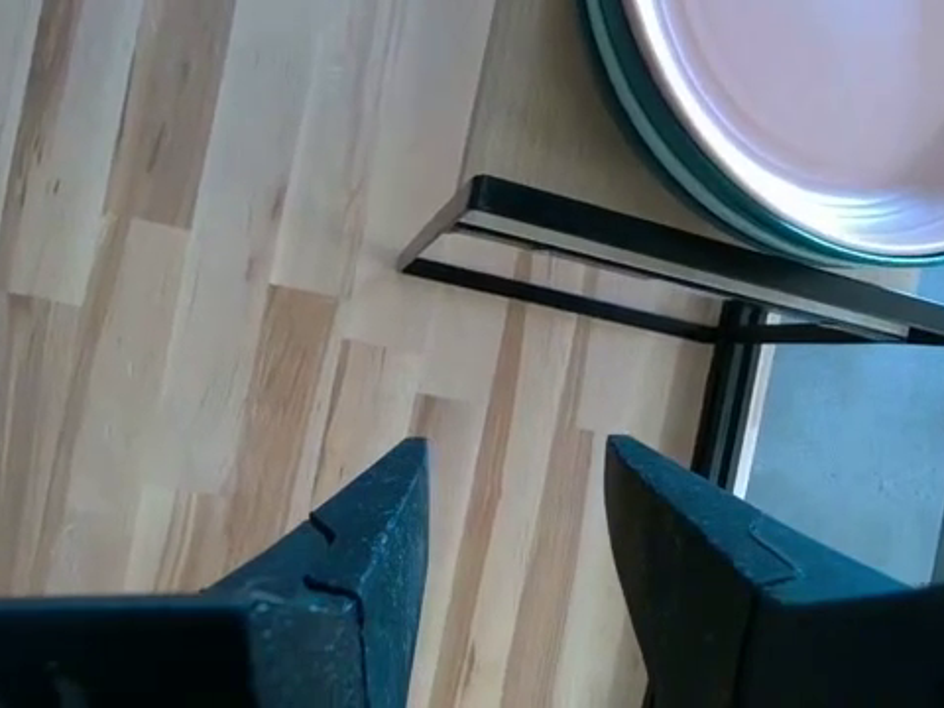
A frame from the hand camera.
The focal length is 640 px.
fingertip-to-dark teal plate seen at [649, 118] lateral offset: right: 44 millimetres
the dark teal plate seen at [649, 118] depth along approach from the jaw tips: 104 millimetres
